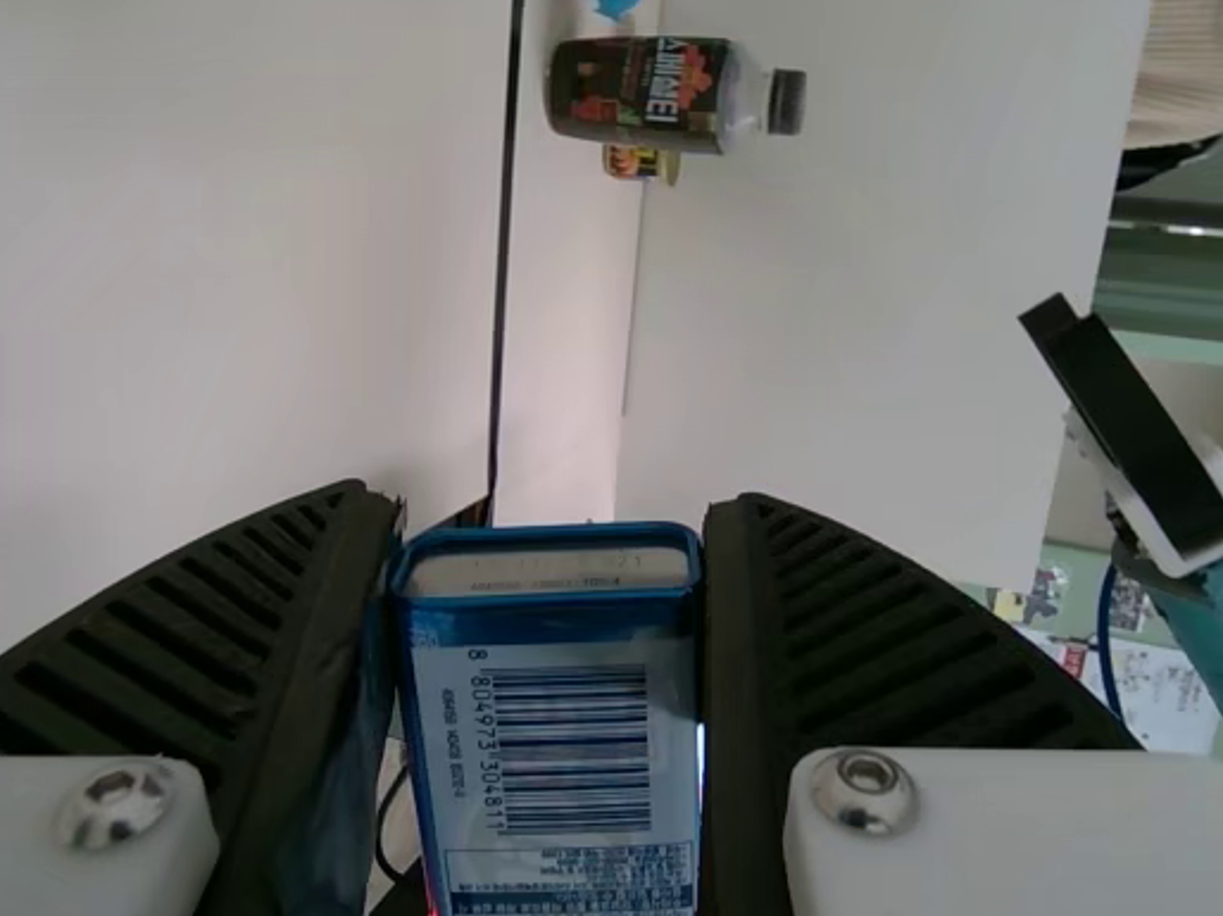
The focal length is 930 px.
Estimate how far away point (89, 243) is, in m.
0.289
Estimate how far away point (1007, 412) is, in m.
0.782
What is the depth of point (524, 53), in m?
0.554
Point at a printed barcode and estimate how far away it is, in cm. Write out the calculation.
Location: (572, 724)
Edge pixels: (498, 752), (648, 747)
Size in the image = √((648 - 498)² + (752 - 747)²) = 150 px
Actual size ≈ 1.8 cm
Depth = focal length · actual size / size in the image = 930 · 1.8 / 150 = 11.2 cm
